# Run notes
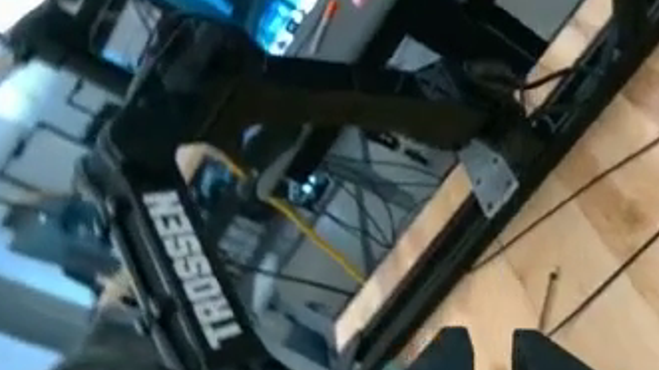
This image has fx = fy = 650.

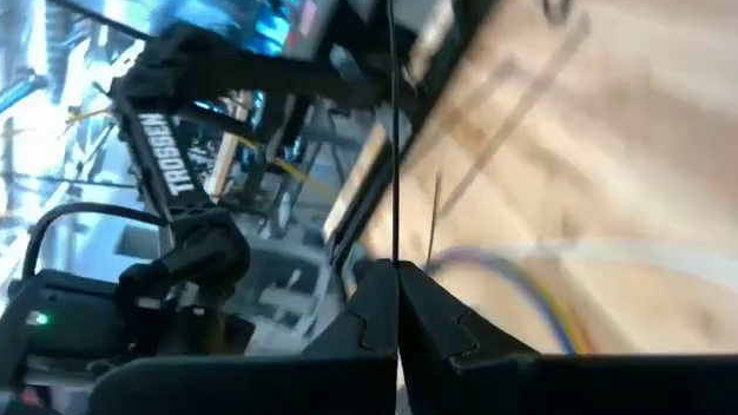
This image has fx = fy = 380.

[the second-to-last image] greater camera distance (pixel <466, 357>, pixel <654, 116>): Pixel <654, 116>
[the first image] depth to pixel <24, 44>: 105.9 cm
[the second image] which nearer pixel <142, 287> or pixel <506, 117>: Pixel <142, 287>
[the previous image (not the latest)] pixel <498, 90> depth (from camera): 60.7 cm
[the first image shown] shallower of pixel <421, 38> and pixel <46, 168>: Pixel <421, 38>
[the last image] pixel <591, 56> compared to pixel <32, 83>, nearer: Pixel <591, 56>
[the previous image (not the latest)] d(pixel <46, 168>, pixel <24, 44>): 403.8 cm
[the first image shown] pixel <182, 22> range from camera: 45.6 cm
